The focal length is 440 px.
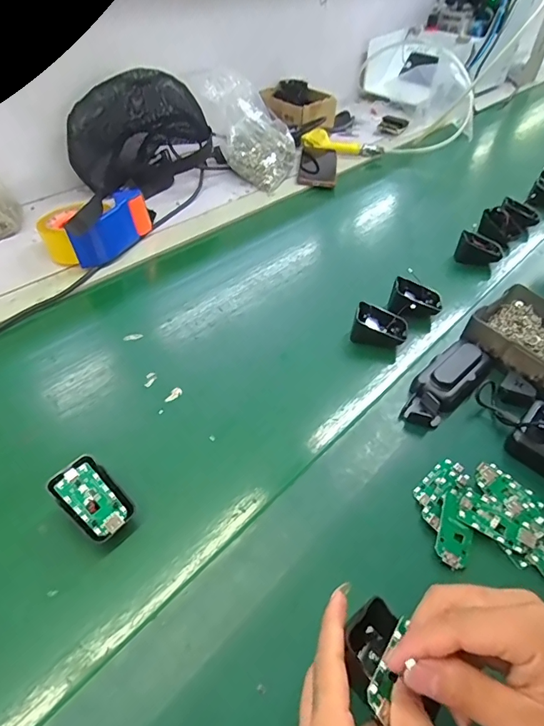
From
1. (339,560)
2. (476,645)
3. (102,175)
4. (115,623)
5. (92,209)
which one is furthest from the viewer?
(102,175)

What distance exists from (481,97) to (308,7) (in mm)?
762

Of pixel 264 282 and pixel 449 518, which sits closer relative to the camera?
pixel 449 518

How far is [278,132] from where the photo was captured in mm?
848

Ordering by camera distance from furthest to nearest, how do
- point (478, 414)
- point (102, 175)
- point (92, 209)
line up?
point (102, 175), point (92, 209), point (478, 414)

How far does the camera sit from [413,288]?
0.59 metres

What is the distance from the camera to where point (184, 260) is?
0.71 meters

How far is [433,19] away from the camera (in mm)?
1240

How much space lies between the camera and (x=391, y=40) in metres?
1.22

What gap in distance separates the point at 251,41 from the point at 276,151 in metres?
0.72

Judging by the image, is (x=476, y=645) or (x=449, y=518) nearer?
(x=476, y=645)

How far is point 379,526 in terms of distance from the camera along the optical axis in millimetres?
385

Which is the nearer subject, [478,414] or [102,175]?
[478,414]

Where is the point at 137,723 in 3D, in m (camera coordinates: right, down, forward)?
(-0.087, 0.234, 0.282)

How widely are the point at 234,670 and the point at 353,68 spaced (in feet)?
4.55

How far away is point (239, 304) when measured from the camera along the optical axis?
59.8 cm

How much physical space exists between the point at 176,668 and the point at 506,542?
0.933 feet

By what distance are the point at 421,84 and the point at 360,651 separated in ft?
4.25

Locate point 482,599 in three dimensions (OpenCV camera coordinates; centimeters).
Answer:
(11.9, 13.3, 24.5)

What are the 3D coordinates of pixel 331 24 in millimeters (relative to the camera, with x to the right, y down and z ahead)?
(156, -893, 1150)

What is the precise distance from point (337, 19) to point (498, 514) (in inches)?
50.10

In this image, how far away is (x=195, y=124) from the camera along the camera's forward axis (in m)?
0.80

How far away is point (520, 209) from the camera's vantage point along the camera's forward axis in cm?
77.0
